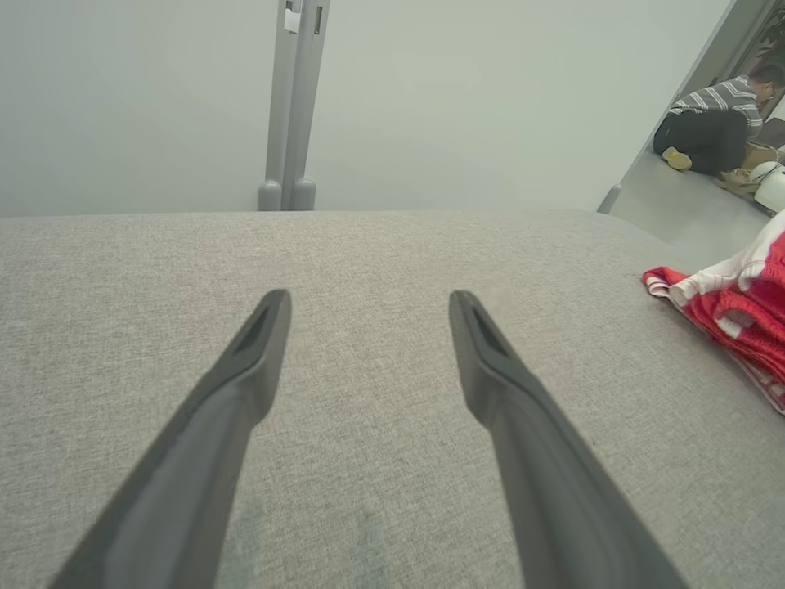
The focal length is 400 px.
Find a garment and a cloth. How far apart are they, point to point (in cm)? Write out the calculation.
Garment: at (704, 136), depth ≈ 238.7 cm
Cloth: at (784, 303), depth ≈ 28.8 cm
Difference across the image ≈ 201.5 cm
Depth difference = 238.7 - 28.8 = 209.9 cm
Total distance = √(difference across the image² + depth difference²) = √(201.5² + 209.9²) = 291.0 cm
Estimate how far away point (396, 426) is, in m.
0.194
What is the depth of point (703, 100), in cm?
240.8
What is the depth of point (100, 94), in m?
0.463
